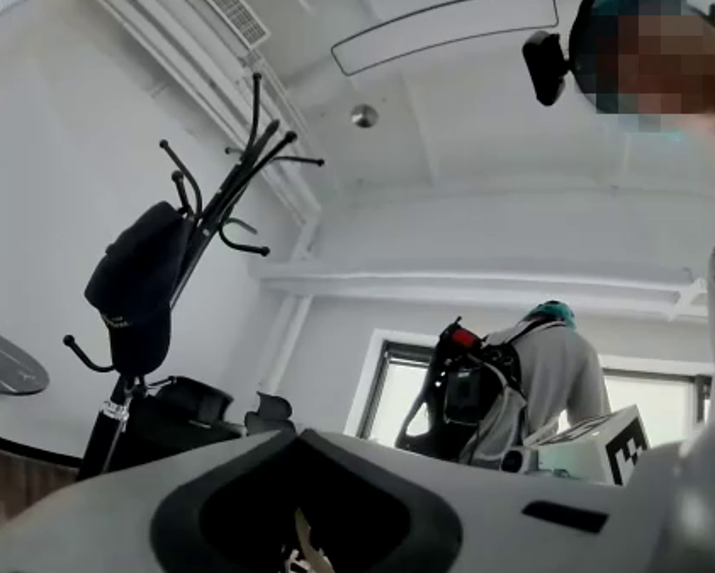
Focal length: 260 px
Query: What depth would a depth sensor at the camera report for the spot at column 433, row 174?
[A] 240cm
[B] 164cm
Result: [A]
Query: does the spot at column 264, row 111 sit closer to the lens than the spot at column 240, row 349 does
[A] No
[B] Yes
Result: [B]
Query: The spot at column 403, row 199 is how far from the camera?
[A] 399cm
[B] 263cm
Result: [B]
Query: what is distance of the spot at column 311, row 192 to the camera
[A] 237cm
[B] 396cm
[C] 142cm
[D] 85cm
Result: [A]
Query: The spot at column 213, row 322 is how far from the camera?
[A] 187cm
[B] 93cm
Result: [A]
Query: The spot at column 382, row 334: more than 100cm from the lens or not?
[A] No
[B] Yes
Result: [B]
Query: Taking depth into account, what's the distance between the spot at column 311, row 192 and the spot at column 240, row 349?
[A] 315cm
[B] 163cm
[C] 84cm
[D] 609cm
Result: [B]
